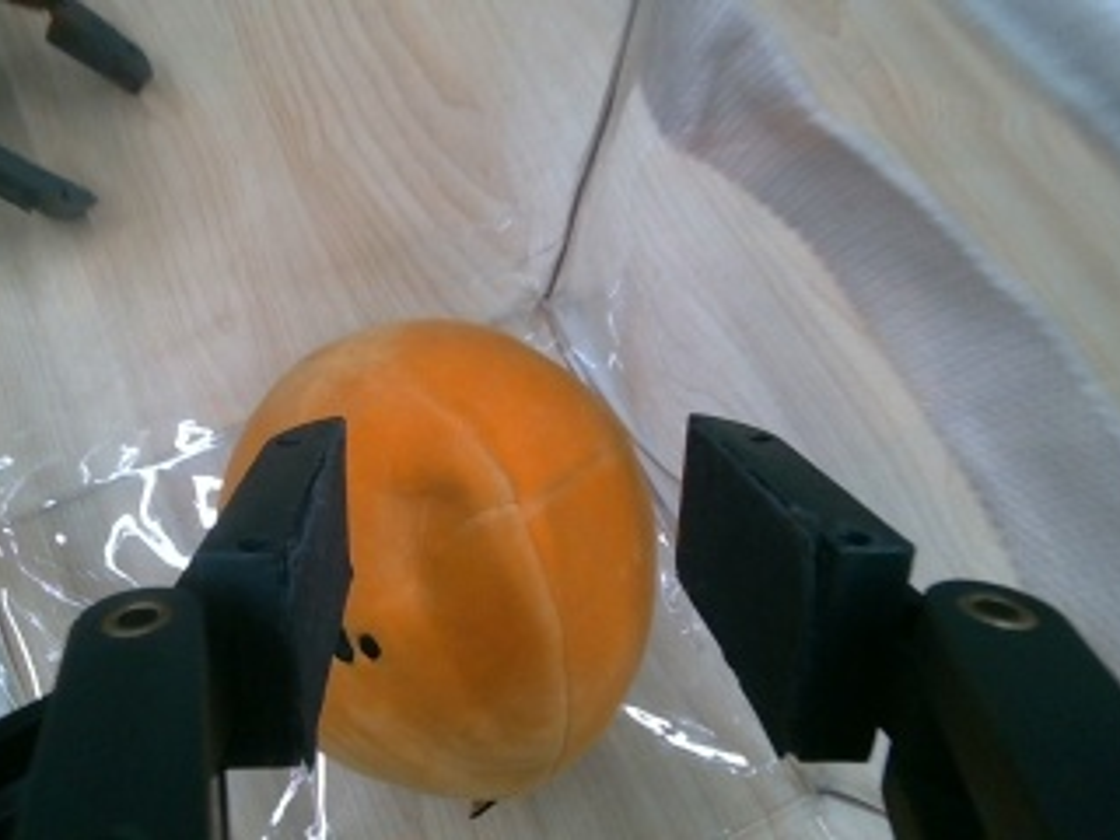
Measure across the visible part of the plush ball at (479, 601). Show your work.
Real size ≈ 10.7 cm
Edge pixels: (379, 330), (545, 780)
Size in pixels = √((545 - 379)² + (780 - 330)²) = 480 px
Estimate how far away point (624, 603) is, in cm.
16.4
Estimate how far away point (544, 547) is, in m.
0.149
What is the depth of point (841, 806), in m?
0.253
